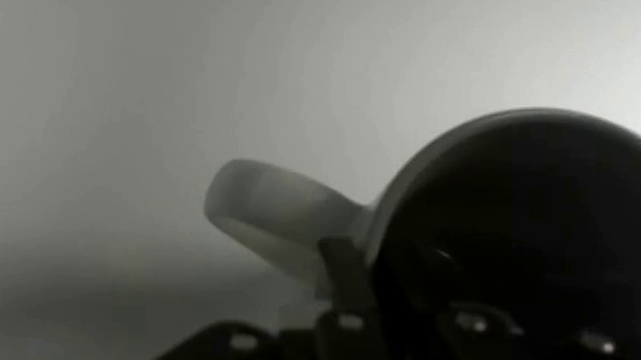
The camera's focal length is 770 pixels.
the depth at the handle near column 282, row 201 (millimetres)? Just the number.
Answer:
206
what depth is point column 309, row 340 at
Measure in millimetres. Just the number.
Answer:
130
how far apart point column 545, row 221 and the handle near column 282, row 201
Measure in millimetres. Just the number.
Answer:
79
